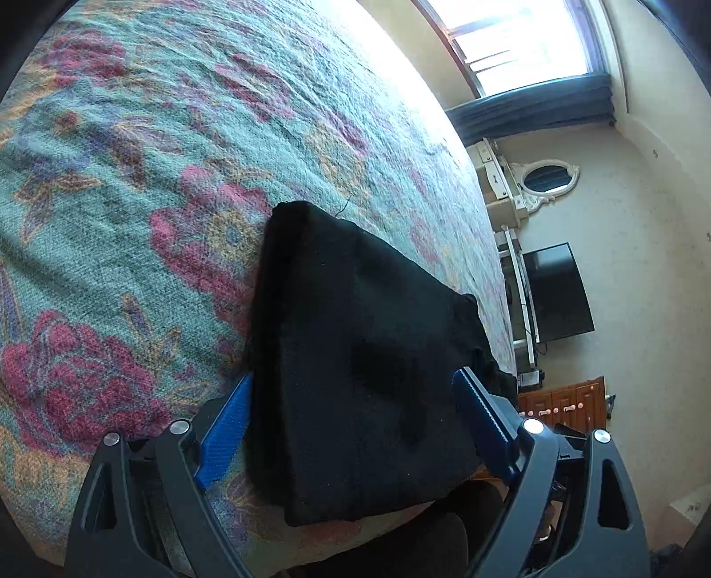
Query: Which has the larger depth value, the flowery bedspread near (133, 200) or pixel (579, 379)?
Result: I'd go with pixel (579, 379).
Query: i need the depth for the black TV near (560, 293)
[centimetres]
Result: The black TV near (560, 293) sits about 171.5 centimetres away.
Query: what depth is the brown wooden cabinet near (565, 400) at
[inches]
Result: It's 51.7 inches away.
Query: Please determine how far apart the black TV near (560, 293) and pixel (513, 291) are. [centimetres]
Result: My estimate is 44.0 centimetres.
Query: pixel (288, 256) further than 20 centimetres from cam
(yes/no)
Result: no
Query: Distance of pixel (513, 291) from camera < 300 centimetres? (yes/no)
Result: yes
